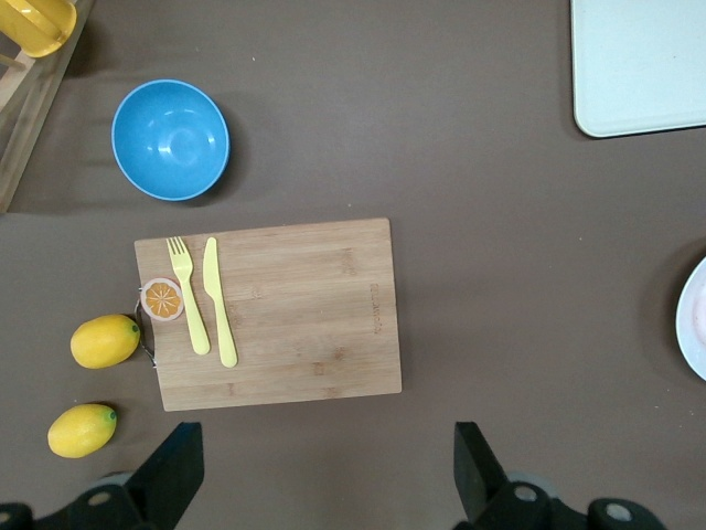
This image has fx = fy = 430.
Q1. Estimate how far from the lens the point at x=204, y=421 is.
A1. About 23.8 in.

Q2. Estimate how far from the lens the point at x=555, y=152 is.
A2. About 21.5 in.

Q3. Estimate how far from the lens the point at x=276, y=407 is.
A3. About 23.7 in.

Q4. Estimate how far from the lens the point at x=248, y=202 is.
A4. About 21.8 in.

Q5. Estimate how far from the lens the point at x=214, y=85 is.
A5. About 20.9 in.

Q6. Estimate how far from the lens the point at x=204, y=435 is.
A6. About 24.0 in.

